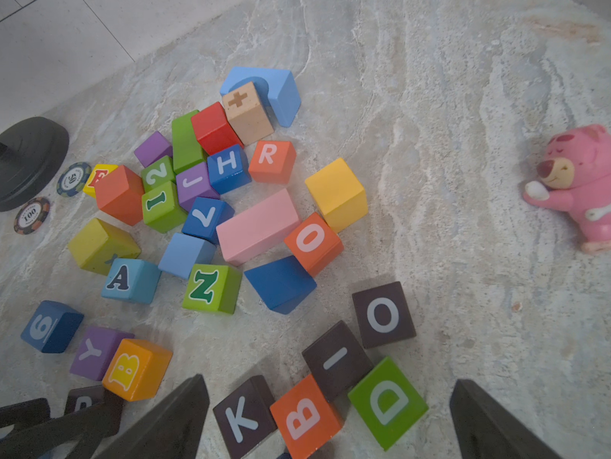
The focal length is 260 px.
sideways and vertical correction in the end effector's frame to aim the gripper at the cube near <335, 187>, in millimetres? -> You'd move 4 millimetres right and 44 millimetres up.
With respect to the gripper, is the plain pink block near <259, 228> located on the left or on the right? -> Should be left.
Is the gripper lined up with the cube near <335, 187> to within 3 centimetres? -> No.
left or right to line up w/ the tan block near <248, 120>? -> Left for the tan block near <248, 120>.
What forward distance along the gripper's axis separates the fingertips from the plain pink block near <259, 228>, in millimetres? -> Approximately 108 millimetres.
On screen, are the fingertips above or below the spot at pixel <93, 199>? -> The fingertips appear below the spot at pixel <93, 199> in the photo.
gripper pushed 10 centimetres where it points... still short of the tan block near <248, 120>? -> Yes.
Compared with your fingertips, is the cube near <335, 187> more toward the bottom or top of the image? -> The cube near <335, 187> is nearer the top of the image than the fingertips.
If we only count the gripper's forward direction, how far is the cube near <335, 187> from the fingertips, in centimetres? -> Around 10.2 centimetres forward.
